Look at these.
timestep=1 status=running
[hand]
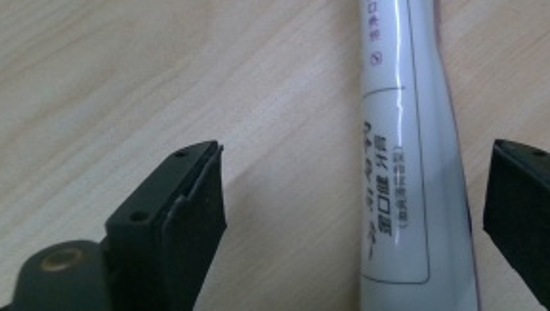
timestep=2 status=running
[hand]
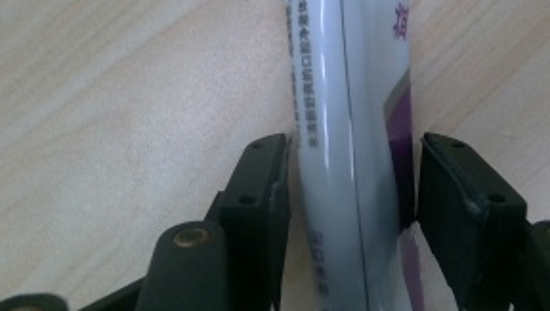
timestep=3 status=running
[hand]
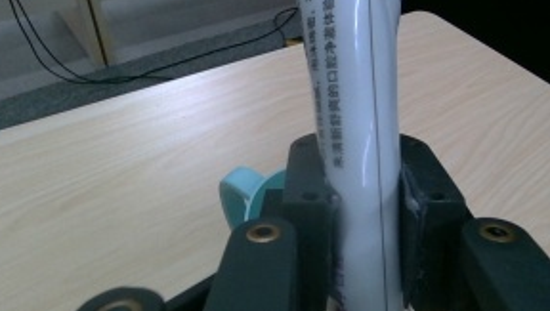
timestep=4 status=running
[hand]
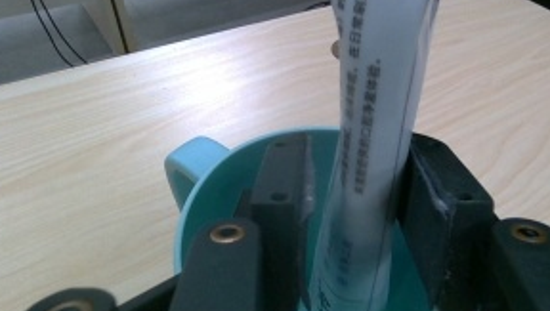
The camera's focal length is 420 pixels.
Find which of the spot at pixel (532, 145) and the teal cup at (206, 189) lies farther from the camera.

The spot at pixel (532, 145), by depth.

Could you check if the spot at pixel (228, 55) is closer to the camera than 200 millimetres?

No

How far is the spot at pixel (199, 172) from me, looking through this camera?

130 millimetres from the camera.

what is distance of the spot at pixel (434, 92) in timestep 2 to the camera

The camera is 111 millimetres from the spot at pixel (434, 92) in timestep 2.

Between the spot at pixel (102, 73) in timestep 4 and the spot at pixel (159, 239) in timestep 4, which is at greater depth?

The spot at pixel (102, 73) in timestep 4 is further.

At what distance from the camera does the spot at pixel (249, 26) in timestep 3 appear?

1870 millimetres, roughly.

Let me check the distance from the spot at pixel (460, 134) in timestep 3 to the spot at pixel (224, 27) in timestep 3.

Approximately 1552 millimetres.

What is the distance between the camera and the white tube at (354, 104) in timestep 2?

It's about 81 millimetres away.

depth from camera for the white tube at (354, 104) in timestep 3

I'd estimate 80 millimetres.

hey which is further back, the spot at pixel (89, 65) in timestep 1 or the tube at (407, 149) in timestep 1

Looks like the spot at pixel (89, 65) in timestep 1.

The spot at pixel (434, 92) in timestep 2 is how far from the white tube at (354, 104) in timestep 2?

Around 42 millimetres, point to point.

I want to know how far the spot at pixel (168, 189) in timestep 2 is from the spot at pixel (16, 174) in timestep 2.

Somewhere around 41 millimetres.

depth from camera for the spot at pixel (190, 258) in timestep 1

I'd say 79 millimetres.

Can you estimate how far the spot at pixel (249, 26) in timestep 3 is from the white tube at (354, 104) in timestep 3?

Estimated: 1885 millimetres.

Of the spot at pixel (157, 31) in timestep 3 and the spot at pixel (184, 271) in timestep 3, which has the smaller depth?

That's the spot at pixel (184, 271) in timestep 3.

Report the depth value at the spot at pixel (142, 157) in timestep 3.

About 374 millimetres.

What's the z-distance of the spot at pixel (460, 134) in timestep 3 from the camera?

Approximately 412 millimetres.

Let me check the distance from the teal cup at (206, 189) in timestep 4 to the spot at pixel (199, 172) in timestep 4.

Straight line: 15 millimetres.

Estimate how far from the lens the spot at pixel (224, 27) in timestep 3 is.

Looks like 1811 millimetres.

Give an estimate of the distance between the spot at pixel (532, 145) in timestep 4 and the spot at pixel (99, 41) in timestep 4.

About 1609 millimetres.

